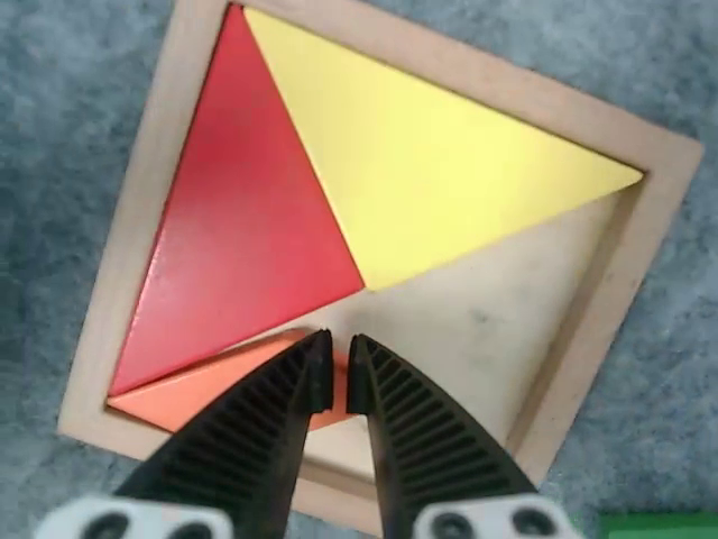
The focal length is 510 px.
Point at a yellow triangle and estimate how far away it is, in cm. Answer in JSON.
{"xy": [430, 174], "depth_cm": 11.8}
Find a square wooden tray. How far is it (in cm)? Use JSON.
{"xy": [626, 227], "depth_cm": 12.1}
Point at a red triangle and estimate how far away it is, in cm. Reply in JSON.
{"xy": [252, 255], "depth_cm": 12.1}
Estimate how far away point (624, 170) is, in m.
0.12
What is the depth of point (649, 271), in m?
0.13
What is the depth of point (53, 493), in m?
0.14
